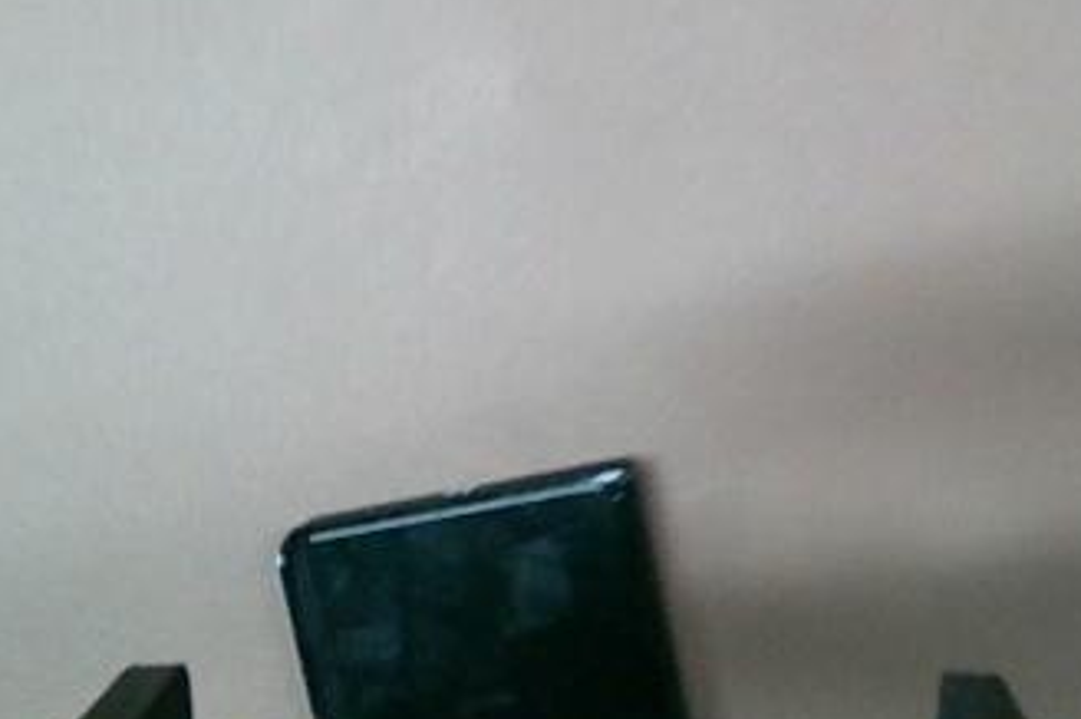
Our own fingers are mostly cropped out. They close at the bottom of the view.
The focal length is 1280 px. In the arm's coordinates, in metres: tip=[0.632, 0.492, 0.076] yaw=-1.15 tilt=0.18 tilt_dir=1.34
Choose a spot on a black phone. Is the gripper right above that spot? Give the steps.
Black phone: pixel (479, 631)
Where the gripper would land: (658, 554)
Error right in the picture ≈ -0.034 m
Error up in the picture ≈ -0.015 m
Picture right, in the arm's axes = (cos(yaw), sin(yaw)) = (cos(-1.15), sin(-1.15)) = (0.408, -0.913)
Picture up, in the arm's axes = (-sin(yaw), cos(yaw)) = (0.913, 0.408)
Move = error right × picture right + error up × picture up = -0.034 × (0.408, -0.913) + (-0.015) × (0.913, 0.408) = (-0.028, 0.025) m
Goal = tip + move = (0.632, 0.492) + (-0.028, 0.025) = (0.604, 0.517) m
Length of the move = √((-0.028)² + 0.025²) = 0.038 m
Lined up (within 0.02 m)? 0.038 ≥ 0.02, so no
